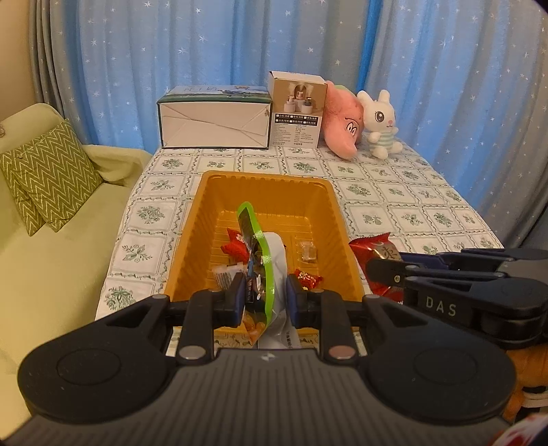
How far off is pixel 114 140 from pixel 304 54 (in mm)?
968

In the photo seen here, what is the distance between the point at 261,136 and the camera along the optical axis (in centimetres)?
61.1

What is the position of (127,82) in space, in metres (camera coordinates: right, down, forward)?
(-0.615, -0.592, 0.892)

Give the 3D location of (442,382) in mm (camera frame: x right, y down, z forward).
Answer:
(42, 39, 40)

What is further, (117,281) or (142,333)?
(117,281)

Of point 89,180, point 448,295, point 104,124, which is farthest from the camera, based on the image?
point 104,124

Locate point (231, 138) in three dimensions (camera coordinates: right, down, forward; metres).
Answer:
(-0.089, -0.194, 0.606)

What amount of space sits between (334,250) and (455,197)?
480 mm

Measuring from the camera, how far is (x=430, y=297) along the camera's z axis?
0.380 ft

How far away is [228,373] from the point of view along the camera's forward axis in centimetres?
5.3

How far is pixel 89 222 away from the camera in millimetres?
844

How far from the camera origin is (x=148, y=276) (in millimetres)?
323

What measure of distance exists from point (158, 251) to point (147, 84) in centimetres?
87.1

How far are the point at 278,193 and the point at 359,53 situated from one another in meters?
0.604

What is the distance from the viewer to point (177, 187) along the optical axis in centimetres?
48.1

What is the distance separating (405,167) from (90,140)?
1427 millimetres

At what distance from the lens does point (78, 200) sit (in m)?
0.882

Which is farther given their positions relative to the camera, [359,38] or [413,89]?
[413,89]

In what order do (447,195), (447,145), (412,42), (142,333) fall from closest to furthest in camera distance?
(142,333) < (447,195) < (412,42) < (447,145)

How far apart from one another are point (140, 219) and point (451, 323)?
0.440 meters

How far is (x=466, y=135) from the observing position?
76.4cm

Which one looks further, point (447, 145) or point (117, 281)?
point (447, 145)

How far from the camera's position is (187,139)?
0.595 meters
